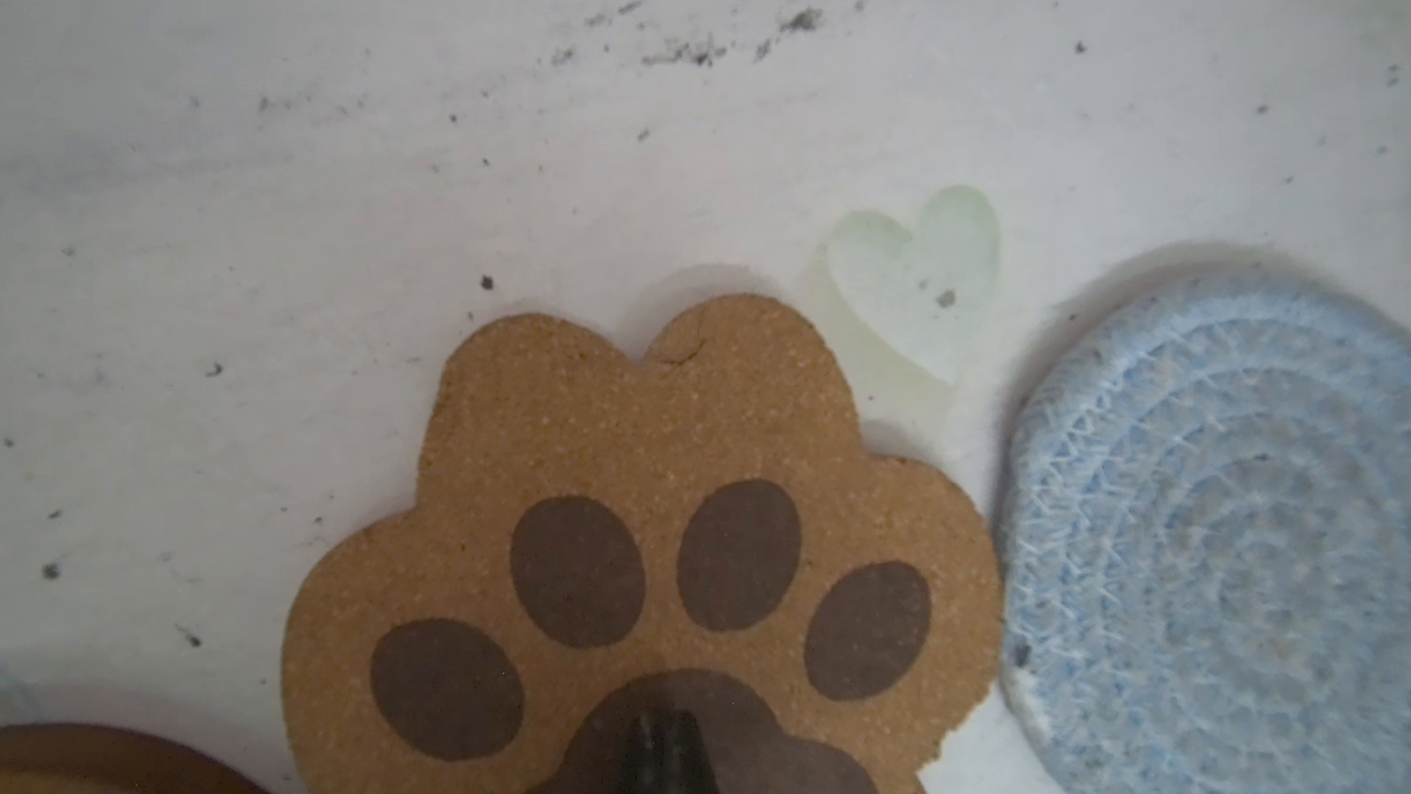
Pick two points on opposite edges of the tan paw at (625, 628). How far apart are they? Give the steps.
Actual size ≈ 11.8 cm
Endpoints: (286, 628), (999, 628)
Apparent size = 999 - 286 = 713 px
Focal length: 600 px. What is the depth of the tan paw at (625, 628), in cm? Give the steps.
Depth = focal length × actual size / apparent size = 600 × 11.8 / 713 = 9.9 cm
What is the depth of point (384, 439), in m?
0.098
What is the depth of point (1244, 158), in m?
0.116
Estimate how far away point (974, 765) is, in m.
0.110
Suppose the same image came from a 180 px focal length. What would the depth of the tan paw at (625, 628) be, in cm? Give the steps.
Depth = focal length × actual size / apparent size = 180 × 11.8 / 713 = 3.0 cm
